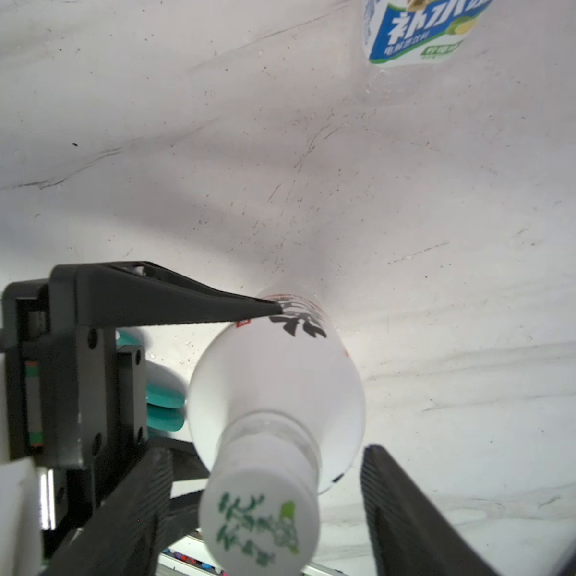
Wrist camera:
<question>Say how far the tool tip is from the white bottle near x=276, y=392.
(a) 11 millimetres (b) 22 millimetres</question>
<answer>(b) 22 millimetres</answer>
<question>the white cap less than 30 millimetres from the end effector fingertips
(a) No (b) Yes</question>
<answer>(b) Yes</answer>
